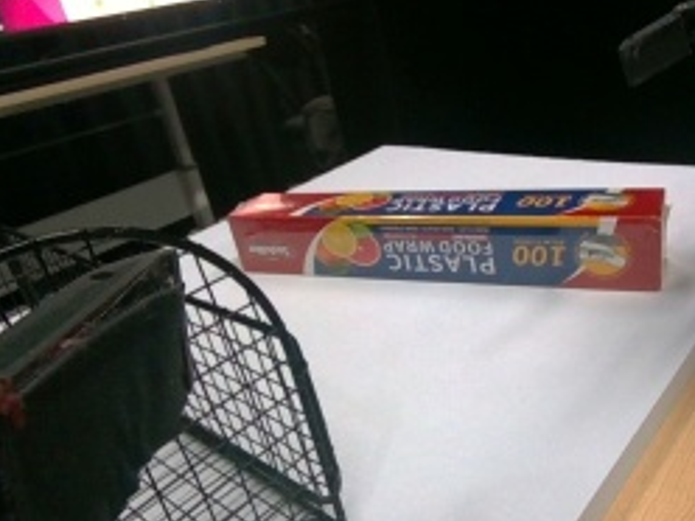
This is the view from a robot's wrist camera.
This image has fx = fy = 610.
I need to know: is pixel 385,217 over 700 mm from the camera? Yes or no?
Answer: No
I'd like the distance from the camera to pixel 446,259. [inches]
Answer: About 17.4 in.
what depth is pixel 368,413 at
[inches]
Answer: I'd say 13.2 in.
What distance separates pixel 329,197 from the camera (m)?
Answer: Roughly 0.520 m from the viewpoint.
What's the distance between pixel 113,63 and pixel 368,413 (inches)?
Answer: Close to 50.6 in.
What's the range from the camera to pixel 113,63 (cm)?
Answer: 139.4 cm.
